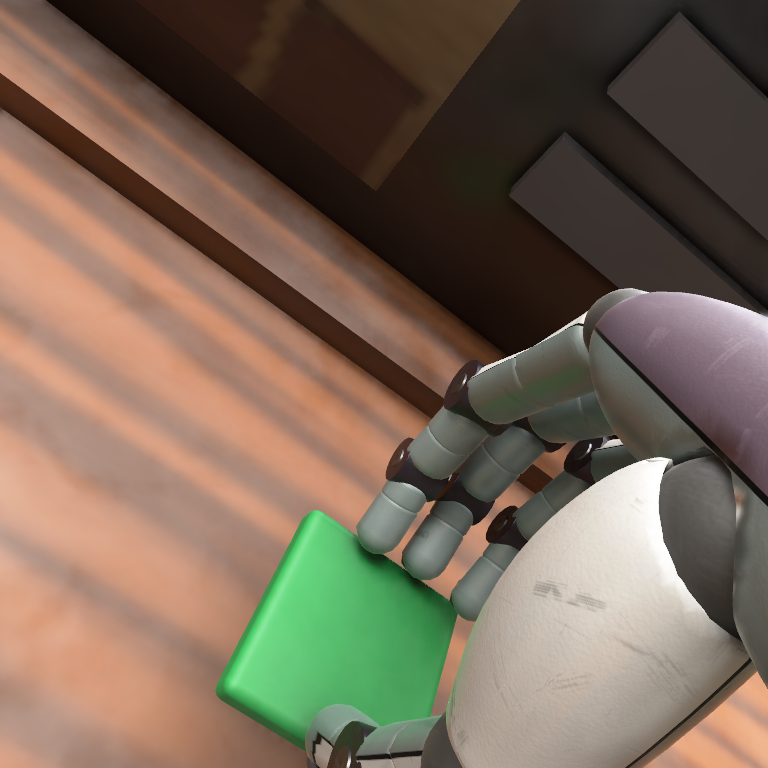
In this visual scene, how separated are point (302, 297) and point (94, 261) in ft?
0.306

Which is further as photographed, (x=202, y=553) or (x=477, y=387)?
(x=202, y=553)

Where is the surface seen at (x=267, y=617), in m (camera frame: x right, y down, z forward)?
(-0.030, 0.061, 0.172)

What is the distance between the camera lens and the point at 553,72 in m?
0.277

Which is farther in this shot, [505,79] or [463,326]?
[463,326]

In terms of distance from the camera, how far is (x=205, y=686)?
22.4cm

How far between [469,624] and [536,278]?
175 mm

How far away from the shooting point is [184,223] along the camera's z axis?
1.024ft

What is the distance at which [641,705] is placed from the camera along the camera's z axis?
0.079 metres

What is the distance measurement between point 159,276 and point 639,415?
25.3 cm

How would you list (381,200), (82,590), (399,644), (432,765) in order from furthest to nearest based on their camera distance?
(381,200) > (82,590) > (399,644) > (432,765)

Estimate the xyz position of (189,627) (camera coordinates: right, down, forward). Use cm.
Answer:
(-6.8, 8.5, 23.1)

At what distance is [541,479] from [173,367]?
199mm

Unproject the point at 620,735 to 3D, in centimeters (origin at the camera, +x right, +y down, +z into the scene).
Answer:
(2.9, 4.3, 8.1)

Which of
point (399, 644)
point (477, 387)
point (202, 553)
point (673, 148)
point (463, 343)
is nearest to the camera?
point (477, 387)

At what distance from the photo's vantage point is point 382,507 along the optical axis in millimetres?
191

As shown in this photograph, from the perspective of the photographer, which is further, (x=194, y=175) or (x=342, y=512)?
(x=194, y=175)

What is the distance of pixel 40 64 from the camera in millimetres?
302

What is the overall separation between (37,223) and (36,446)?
0.343 ft

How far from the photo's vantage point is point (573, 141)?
0.953 ft

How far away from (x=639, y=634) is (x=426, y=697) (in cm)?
12.5

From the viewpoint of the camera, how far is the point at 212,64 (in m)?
0.320

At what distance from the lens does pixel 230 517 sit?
0.854 ft
